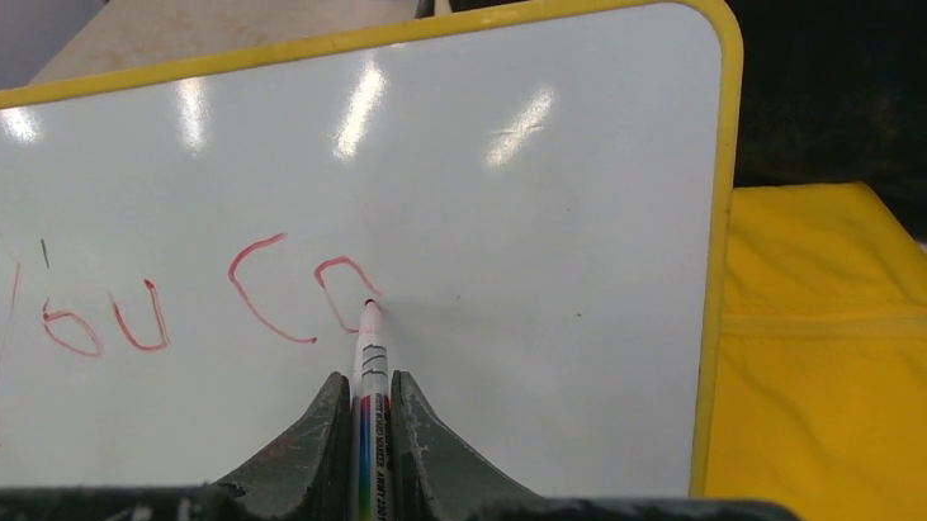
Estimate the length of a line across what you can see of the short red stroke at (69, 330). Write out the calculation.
Actual size ≈ 2.8 cm
Edge pixels: (42, 312), (102, 352)
Apparent size = √((102 − 42)² + (352 − 312)²) = 72 px
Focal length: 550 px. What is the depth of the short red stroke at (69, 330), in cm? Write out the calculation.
Distance from the camera = focal length × actual size / apparent size = 550 × 2.8 / 72 = 21.4 cm
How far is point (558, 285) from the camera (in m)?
0.20
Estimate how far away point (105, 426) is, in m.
0.23
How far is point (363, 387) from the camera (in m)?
0.14
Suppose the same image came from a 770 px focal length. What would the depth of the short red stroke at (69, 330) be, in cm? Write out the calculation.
Distance from the camera = focal length × actual size / apparent size = 770 × 2.8 / 72 = 29.9 cm
